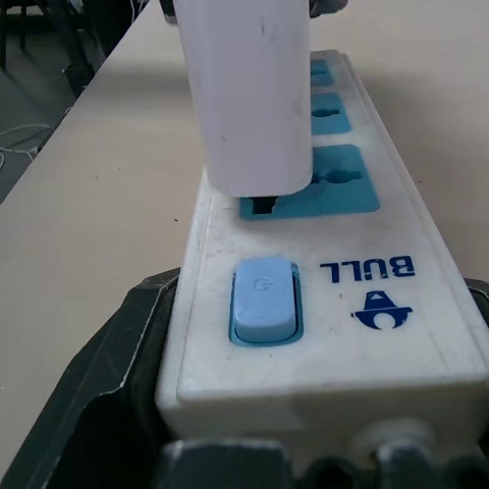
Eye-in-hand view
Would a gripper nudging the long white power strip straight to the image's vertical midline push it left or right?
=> left
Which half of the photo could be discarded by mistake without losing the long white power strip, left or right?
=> left
